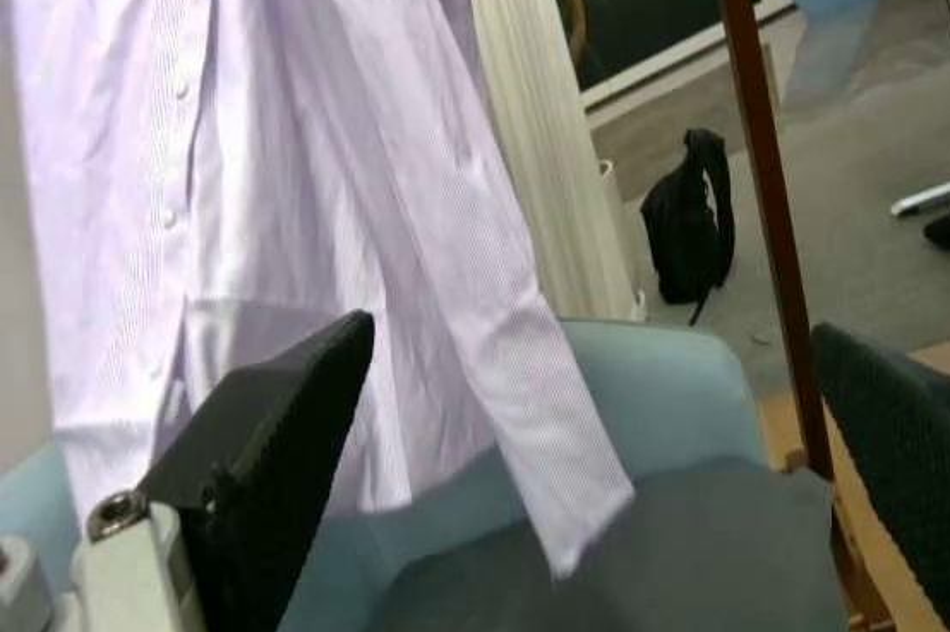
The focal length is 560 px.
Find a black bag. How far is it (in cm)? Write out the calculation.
Location: (691, 245)
Edges: (647, 231), (732, 223)
Apparent size = sqrt((732 - 647)**2 + (231 - 223)**2) = 85 px
True size ~ 29.3 cm
Distance from the camera = focal length * true size / apparent size = 560 * 29.3 / 85 = 193.0 cm
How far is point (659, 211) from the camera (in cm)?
191.1
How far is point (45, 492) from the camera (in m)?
0.519
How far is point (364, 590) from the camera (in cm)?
82.2
